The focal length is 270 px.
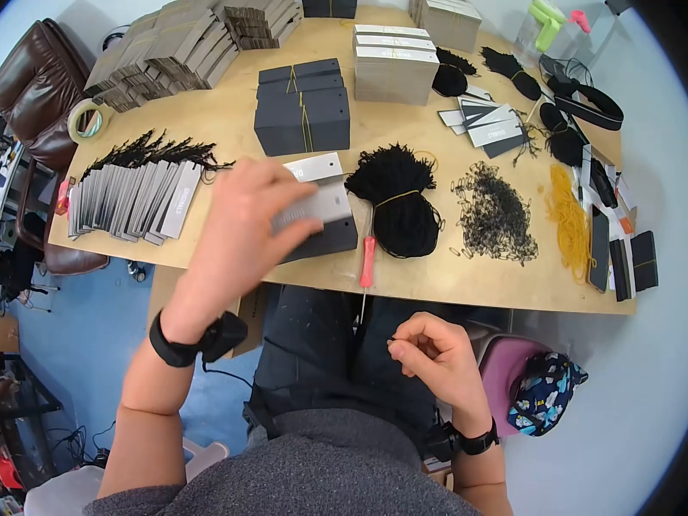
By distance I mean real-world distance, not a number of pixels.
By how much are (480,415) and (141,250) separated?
53.7 centimetres

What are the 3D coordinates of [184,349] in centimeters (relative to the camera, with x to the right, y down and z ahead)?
(-13.9, 8.1, 19.2)

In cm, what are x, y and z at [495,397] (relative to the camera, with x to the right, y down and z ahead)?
(41.8, 36.6, 55.3)

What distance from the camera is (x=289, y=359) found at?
1.474ft

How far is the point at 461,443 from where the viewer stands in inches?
10.09

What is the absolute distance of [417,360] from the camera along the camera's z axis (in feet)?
0.772

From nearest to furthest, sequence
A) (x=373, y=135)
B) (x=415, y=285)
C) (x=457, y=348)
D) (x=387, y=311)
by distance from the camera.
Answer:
(x=457, y=348) < (x=415, y=285) < (x=373, y=135) < (x=387, y=311)

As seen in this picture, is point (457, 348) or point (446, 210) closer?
point (457, 348)

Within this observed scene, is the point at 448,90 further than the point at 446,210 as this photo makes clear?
Yes

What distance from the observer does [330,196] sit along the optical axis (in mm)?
248

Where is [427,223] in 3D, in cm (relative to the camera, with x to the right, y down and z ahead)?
(10.5, -4.3, 31.8)

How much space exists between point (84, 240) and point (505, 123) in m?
0.840

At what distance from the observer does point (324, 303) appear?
0.520 meters

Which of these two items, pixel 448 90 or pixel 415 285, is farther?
pixel 448 90

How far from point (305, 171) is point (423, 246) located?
0.548 feet

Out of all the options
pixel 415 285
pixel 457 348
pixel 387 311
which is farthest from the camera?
pixel 387 311

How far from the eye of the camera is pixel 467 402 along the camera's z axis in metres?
0.224

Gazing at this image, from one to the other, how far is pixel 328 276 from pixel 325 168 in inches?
5.24

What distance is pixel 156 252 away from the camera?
1.123 feet

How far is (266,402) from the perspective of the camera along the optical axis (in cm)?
39.3

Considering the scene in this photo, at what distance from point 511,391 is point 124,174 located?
0.996m

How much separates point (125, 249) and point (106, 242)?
0.065 metres

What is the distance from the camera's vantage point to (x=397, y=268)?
1.105 feet
